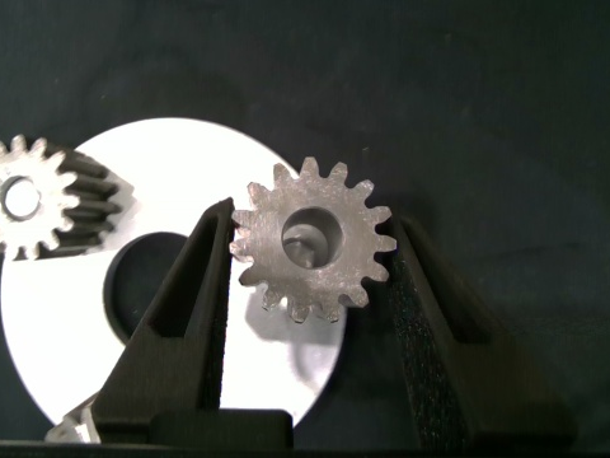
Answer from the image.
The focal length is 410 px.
Operator: Depth of the spot at pixel <155, 263> from the viewer?
Robot: roughly 164 mm
Operator: For this image, determine the depth of the spot at pixel <458, 127>.
Robot: roughly 164 mm
Operator: Tell me the distance between the spot at pixel <54, 400> and the spot at pixel <432, 271>.
Robot: roughly 159 mm
Operator: How far away from the viewer does the spot at pixel <290, 386> sit?
Robot: roughly 156 mm
